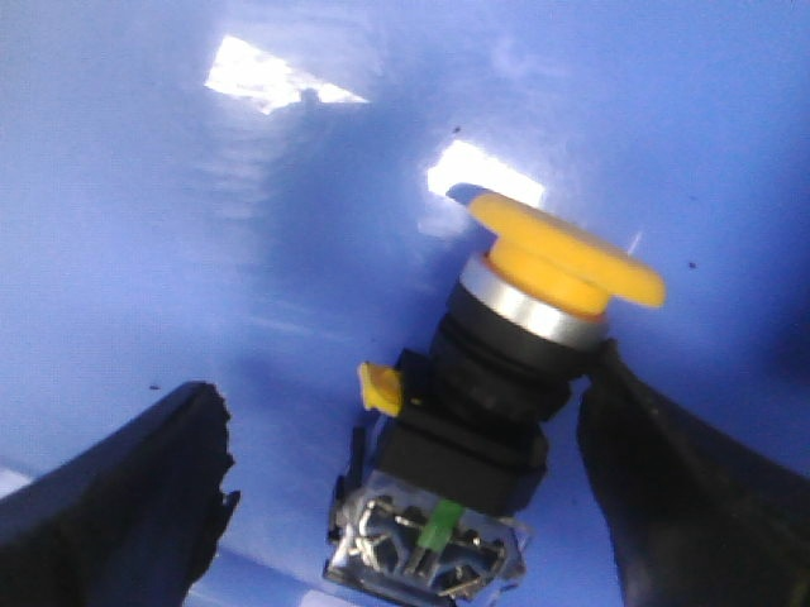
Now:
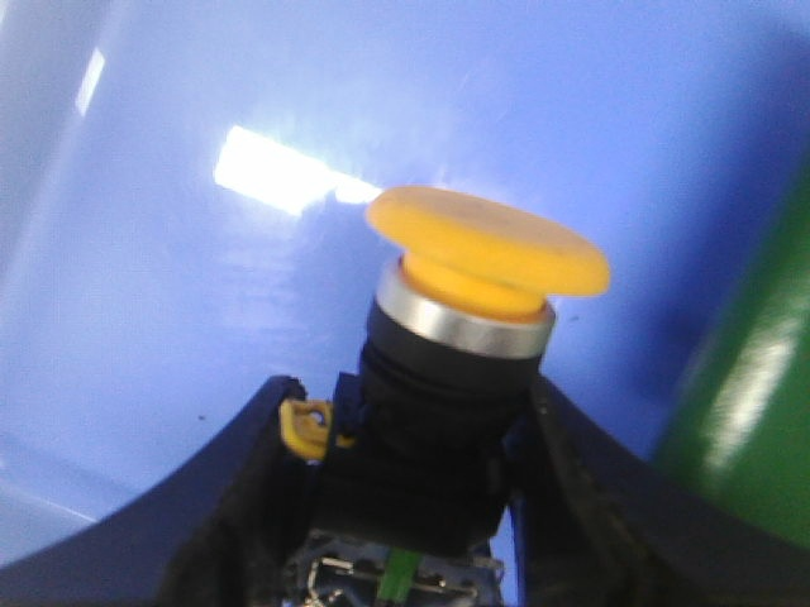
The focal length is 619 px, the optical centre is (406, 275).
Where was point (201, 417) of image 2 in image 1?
[154, 387]
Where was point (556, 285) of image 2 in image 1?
moved
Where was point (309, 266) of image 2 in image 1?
[307, 169]
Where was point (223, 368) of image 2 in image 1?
[179, 317]
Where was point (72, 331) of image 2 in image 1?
out of view
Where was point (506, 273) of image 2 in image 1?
moved
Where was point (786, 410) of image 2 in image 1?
out of view
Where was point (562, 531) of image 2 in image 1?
on the gripper
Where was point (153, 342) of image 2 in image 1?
[74, 276]
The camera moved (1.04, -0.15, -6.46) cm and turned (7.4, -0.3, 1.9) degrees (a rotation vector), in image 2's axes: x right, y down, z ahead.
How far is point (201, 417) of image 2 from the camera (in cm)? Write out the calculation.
In image 1: (154, 387)
Lens distortion: small
Without the rotation = (154, 387) rotated by (-7.4, 0.3, -1.9) degrees = (155, 480)
Parallax in y = 480 - 417 = 63 px
Pixels from centre = 480 - 275 = 205 px
Depth = (focal length × move down - pixels from centre × move ahead) / parallax = (619 × (-0.15) - 205 × (-6.46)) / 63 = (-92.85 - (-1324.3)) / 63 = 1231.45 / 63 = 19.5 cm
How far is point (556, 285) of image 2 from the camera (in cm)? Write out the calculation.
In image 1: it moved, so can't triangulate
Depth by eye ≈ 10.1 cm
